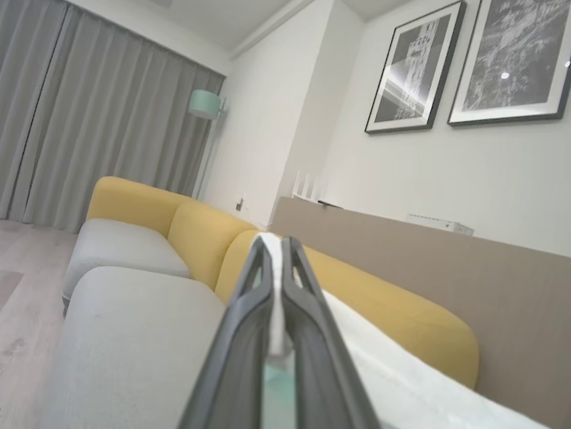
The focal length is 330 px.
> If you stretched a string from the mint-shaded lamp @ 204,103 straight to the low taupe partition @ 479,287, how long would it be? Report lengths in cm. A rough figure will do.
About 274 cm.
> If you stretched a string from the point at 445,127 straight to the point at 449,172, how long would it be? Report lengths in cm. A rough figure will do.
About 22 cm.
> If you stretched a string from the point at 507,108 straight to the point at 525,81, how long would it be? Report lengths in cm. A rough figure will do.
About 11 cm.
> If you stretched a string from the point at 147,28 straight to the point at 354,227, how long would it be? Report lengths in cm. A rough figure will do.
About 299 cm.
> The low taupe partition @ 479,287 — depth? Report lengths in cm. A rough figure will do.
It's about 90 cm away.
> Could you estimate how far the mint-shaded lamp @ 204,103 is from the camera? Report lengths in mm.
Close to 2982 mm.
